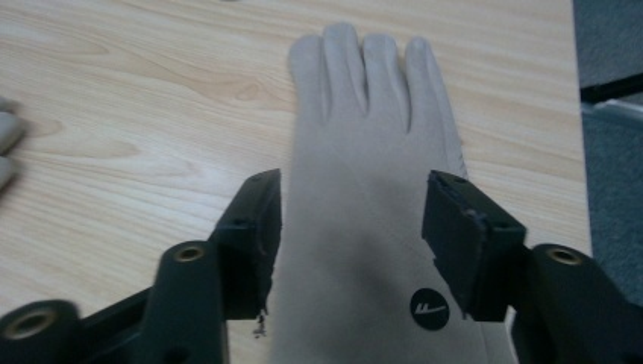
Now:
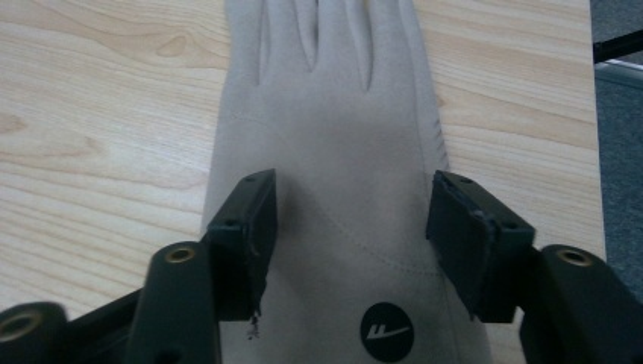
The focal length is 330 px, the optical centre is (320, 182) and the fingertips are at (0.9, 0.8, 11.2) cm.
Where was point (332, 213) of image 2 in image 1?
[386, 221]
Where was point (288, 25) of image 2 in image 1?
[345, 81]
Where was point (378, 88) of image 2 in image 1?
[416, 131]
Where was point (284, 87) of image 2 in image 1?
[344, 128]
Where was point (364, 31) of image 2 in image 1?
[403, 88]
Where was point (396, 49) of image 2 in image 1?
[428, 102]
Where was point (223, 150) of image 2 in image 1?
[299, 175]
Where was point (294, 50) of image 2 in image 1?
[351, 101]
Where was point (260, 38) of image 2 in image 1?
[320, 89]
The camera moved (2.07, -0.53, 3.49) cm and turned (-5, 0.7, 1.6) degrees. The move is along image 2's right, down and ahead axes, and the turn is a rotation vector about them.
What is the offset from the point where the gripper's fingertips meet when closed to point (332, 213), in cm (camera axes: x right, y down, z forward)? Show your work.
Match in image 1: (386, 221)
Lens distortion: small
With the camera's turn undone = (386, 221) rotated by (5, -0.7, -1.6) degrees = (382, 190)
Parallax in x = 382 - 332 = 50 px
Pixels from centre = 382 - 320 = 62 px
Depth = (focal length · move right - pixels from centre · move ahead) / parallax = (330 · 2.07 - 62 · 3.49) / 50 = (683.1 - 216.38) / 50 = 466.72 / 50 = 9.3 cm
Right of the camera = (x - centre x) · depth / focal length = (332 - 320) · 9.3 / 330 = 0.3 cm
Down from the camera = (y - centre y) · depth / focal length = (213 - 182) · 9.3 / 330 = 0.9 cm
Offset = (right, down, depth) - fingertips = (0.3, 0.9, 9.3) - (0.9, 0.8, 11.2) = (-0.6, 0.1, -1.9) cm
Between the fingers? yes
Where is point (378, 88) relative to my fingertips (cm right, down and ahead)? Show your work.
Match in image 1: (416, 131)
Lens distortion: small
With the camera's turn undone = (416, 131) rotated by (5, -0.7, -1.6) degrees = (411, 99)
Parallax in x = 411 - 378 = 33 px
Pixels from centre = 411 - 320 = 91 px
Depth = (focal length · move right - pixels from centre · move ahead) / parallax = (330 · 2.07 - 91 · 3.49) / 33 = (683.1 - 317.59) / 33 = 365.51 / 33 = 11.1 cm
Right of the camera = (x - centre x) · depth / focal length = (378 - 320) · 11.1 / 330 = 2.0 cm
Down from the camera = (y - centre y) · depth / focal length = (88 - 182) · 11.1 / 330 = -3.2 cm
Offset = (right, down, depth) - fingertips = (2.0, -3.2, 11.1) - (0.9, 0.8, 11.2) = (1.1, -4.0, -0.1) cm
Between the fingers? no
